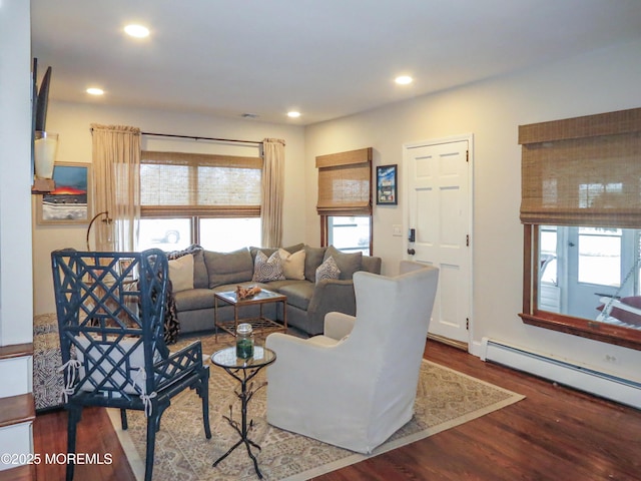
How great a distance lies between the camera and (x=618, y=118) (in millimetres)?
3312

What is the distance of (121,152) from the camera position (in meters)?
5.39

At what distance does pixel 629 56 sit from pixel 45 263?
18.7ft

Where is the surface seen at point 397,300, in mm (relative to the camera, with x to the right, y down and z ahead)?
(393, 305, 2387)

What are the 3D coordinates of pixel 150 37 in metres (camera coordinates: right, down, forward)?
(-1.17, -1.39, 3.20)

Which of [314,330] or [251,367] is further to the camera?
[314,330]

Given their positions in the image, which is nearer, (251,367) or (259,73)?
(251,367)

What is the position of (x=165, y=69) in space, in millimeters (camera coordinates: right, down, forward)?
(-1314, -1450, 3955)

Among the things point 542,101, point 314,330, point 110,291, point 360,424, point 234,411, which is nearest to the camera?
point 110,291

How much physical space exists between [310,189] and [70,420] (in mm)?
4866

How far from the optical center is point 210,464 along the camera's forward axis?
2.50 m

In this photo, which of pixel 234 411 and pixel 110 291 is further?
pixel 234 411

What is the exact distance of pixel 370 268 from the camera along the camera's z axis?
5.27 meters

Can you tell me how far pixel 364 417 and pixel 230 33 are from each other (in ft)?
8.45

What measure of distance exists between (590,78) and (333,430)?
315 centimetres

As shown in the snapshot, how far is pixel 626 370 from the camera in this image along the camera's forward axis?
3346 mm

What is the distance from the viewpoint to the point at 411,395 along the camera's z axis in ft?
9.71

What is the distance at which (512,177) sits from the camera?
407cm

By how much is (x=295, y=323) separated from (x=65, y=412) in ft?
8.03

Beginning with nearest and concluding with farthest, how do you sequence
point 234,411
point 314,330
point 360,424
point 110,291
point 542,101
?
point 110,291, point 360,424, point 234,411, point 542,101, point 314,330

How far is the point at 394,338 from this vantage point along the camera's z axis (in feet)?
8.14

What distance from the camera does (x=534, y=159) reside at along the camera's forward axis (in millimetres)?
3869

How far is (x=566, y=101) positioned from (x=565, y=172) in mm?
562
